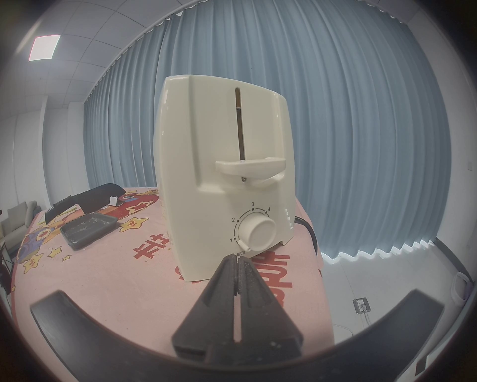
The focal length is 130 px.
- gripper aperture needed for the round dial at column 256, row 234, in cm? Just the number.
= 3.1
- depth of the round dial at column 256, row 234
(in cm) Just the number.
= 9.1
